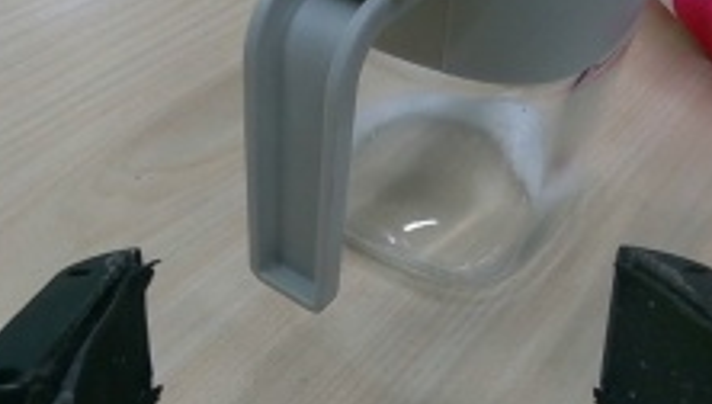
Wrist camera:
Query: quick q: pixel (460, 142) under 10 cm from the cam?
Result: no
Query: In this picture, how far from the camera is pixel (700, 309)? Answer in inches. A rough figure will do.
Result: 3 in
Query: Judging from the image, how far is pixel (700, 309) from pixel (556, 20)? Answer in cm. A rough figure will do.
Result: 7 cm
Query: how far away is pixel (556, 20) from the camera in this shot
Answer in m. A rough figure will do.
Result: 0.14 m
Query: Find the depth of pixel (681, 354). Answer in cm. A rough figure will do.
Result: 8 cm
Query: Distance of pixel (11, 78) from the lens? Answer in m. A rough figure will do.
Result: 0.26 m
